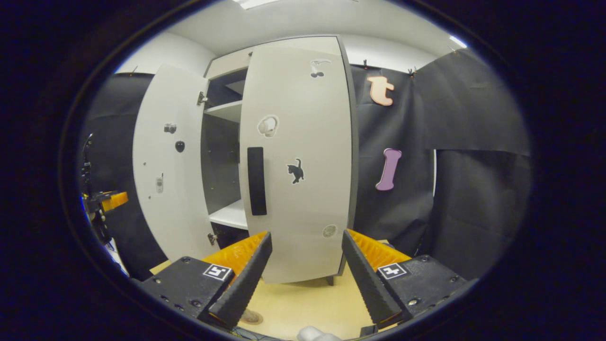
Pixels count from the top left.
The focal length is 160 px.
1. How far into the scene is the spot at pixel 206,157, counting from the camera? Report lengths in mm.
470
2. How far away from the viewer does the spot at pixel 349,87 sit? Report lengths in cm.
32
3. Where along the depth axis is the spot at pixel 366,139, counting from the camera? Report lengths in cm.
82
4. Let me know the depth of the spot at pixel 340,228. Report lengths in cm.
37
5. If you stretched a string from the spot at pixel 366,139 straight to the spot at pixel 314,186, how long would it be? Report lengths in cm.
64
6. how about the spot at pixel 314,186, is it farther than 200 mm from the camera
Yes.
